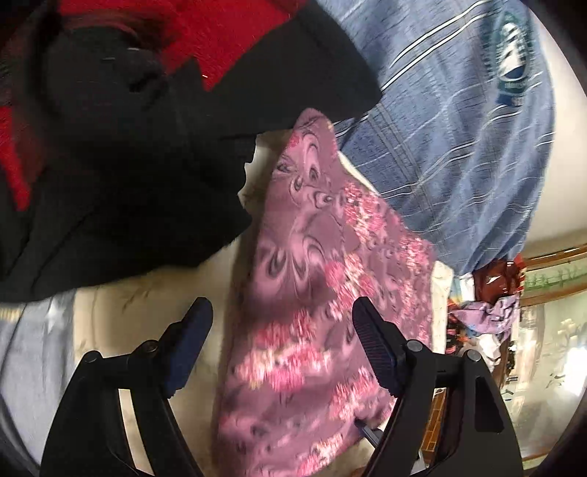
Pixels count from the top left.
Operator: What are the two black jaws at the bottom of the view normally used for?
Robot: Gripping and picking up objects
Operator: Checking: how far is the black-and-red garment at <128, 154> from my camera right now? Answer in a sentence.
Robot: The z-distance from the camera to the black-and-red garment at <128, 154> is 3.0 inches.
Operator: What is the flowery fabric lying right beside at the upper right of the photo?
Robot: It is lying next to a blue checked fabric item.
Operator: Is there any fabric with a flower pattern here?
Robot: Yes, there is a fabric with a flower pattern.
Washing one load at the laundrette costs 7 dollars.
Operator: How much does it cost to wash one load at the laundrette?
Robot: It costs 7 dollars to wash one load.
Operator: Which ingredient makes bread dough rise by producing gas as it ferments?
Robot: Yeast
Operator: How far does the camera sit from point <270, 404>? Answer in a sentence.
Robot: Measured from the camera, point <270, 404> is 4.2 inches away.
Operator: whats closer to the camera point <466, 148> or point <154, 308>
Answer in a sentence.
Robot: In the depth comparison of point <466, 148> and point <154, 308>, the closer one is point <154, 308>.
